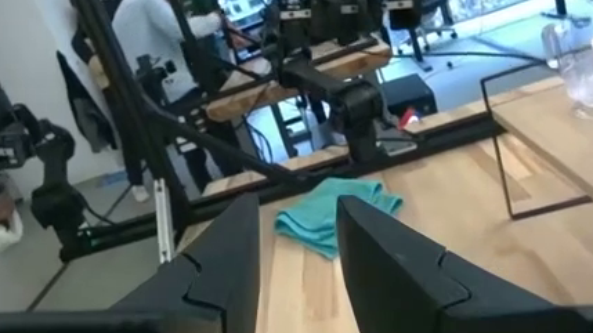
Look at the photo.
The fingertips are 303 mm off the table.
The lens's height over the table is 357 mm.
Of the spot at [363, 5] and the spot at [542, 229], the spot at [363, 5] is higher.
